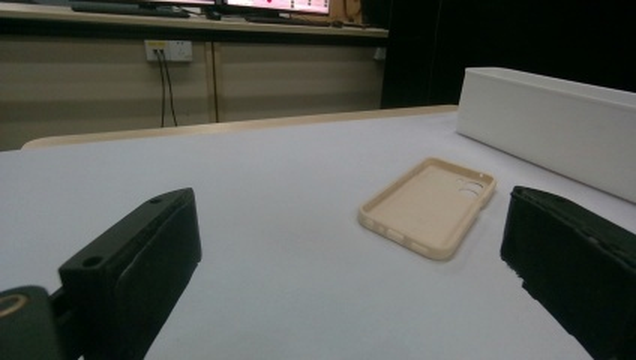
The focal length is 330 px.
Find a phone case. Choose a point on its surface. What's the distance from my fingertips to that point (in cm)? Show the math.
Where the fingertips would meet: pixel (346, 201), depth ≈ 11.4 cm
Phone case: pixel (422, 212), depth ≈ 29.5 cm
Ahead = object depth - fingertip depth = 29.5 - 11.4 = 18.1 cm
Right of the fingertips ≈ 8.5 cm
Down from the fingertips ≈ 2.1 cm
Straight-line distance = √(ahead² + right² + down²) = √(18.1² + 8.5² + 2.1²) = 20.1 cm
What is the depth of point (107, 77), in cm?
122.1
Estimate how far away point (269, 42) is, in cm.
115.5
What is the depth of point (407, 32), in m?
1.389
